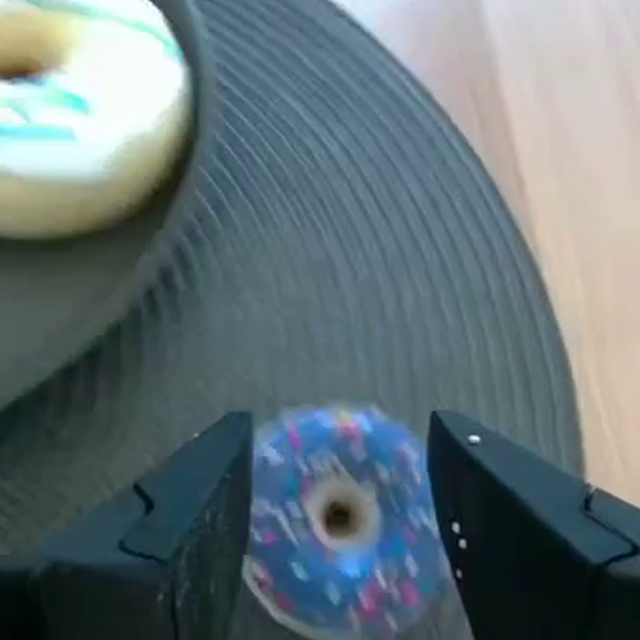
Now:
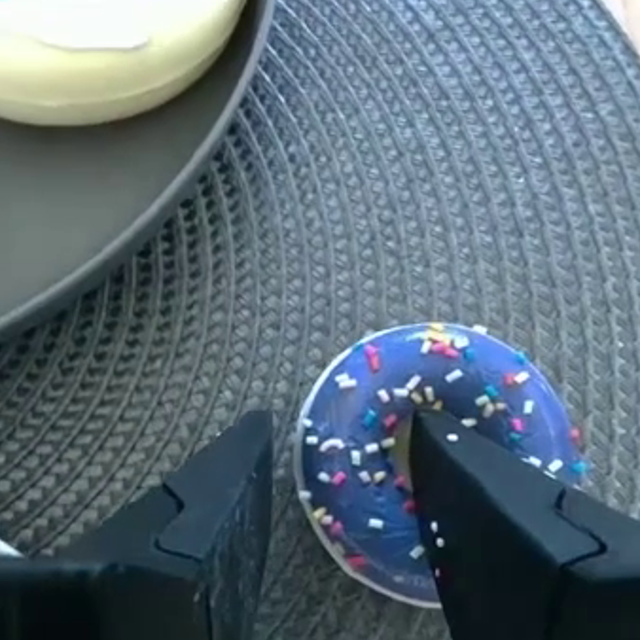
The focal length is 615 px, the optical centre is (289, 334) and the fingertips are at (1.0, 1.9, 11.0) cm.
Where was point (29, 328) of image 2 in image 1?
out of view
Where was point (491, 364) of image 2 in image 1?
[389, 443]
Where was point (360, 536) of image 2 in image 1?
[287, 586]
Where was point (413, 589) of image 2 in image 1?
[334, 631]
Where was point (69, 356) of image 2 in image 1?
[26, 439]
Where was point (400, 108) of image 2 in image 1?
[311, 225]
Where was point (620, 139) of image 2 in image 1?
[482, 250]
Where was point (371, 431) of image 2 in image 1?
[295, 499]
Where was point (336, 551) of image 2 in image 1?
[265, 599]
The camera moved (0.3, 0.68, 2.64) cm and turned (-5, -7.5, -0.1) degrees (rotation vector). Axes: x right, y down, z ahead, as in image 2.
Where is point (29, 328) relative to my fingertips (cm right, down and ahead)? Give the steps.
In image 1: out of view, so can't triangulate
Depth: about 12.2 cm
Right of the camera = (x - centre x) * depth / focal length = (29 - 289) * 12.2 / 615 = -5.2 cm
Down from the camera = (y - centre y) * depth / focal length = (328 - 334) * 12.2 / 615 = -0.1 cm
From the fingertips = (right, down, depth) - fingertips = (-5.2, -0.1, 12.2) - (1.0, 1.9, 11.0) = (-6.2, -2.0, 1.2) cm
Is that point where the fingertips would close? no
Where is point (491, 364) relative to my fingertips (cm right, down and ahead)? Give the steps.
In image 1: (389, 443)
Lens distortion: small
With the camera's turn undone = (389, 443) rotated by (5, 7.5, 0.1) degrees = (472, 391)
Parallax in y = 391 - 364 = 27 px
Pixels from centre = 391 - 334 = 57 px
Depth = (focal length * move down - pixels from centre * move ahead) / parallax = (615 * 0.68 - 57 * 2.64) / 27 = (418.2 - 150.48) / 27 = 267.72 / 27 = 9.9 cm
Right of the camera = (x - centre x) * depth / focal length = (491 - 289) * 9.9 / 615 = 3.3 cm
Down from the camera = (y - centre y) * depth / focal length = (364 - 334) * 9.9 / 615 = 0.5 cm
From the fingertips = (right, down, depth) - fingertips = (3.3, 0.5, 9.9) - (1.0, 1.9, 11.0) = (2.3, -1.4, -1.1) cm
Is that point where the fingertips would close? maybe
